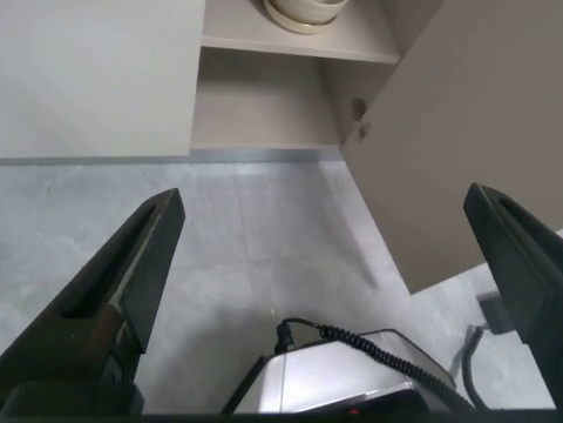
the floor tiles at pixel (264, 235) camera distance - 907 mm.
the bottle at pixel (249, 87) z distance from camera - Not in the image.
